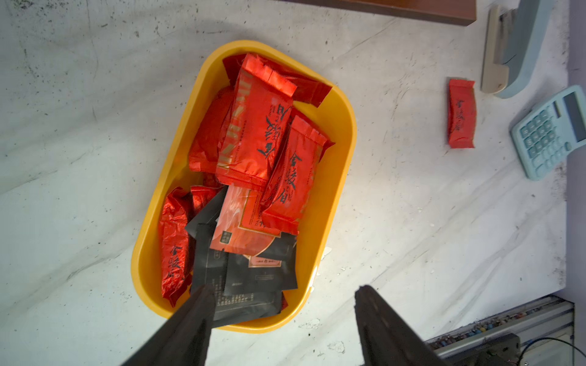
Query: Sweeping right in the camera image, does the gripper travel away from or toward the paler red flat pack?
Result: away from
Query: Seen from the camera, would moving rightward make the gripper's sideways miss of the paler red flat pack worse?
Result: yes
